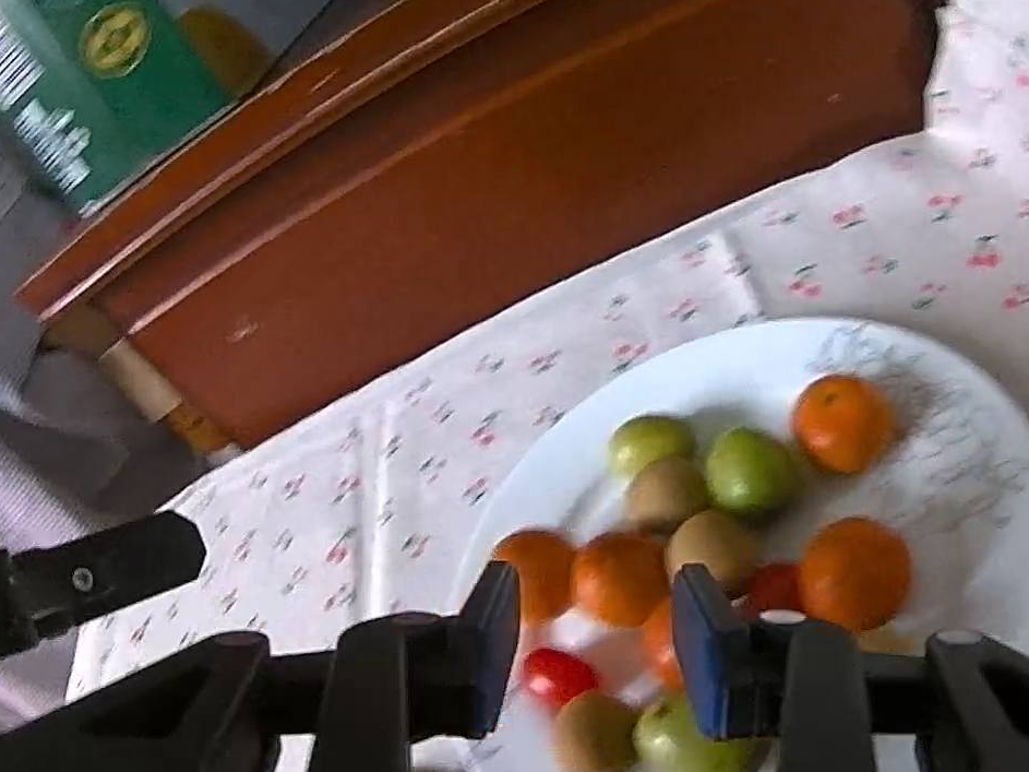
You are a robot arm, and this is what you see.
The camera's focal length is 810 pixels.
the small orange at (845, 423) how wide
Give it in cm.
About 3.2 cm.
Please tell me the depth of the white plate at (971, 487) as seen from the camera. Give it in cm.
About 22.6 cm.
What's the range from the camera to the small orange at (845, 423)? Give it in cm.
About 24.5 cm.
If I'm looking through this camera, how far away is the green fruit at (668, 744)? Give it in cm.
About 20.1 cm.
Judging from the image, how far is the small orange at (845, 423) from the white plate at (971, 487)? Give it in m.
About 0.045 m.
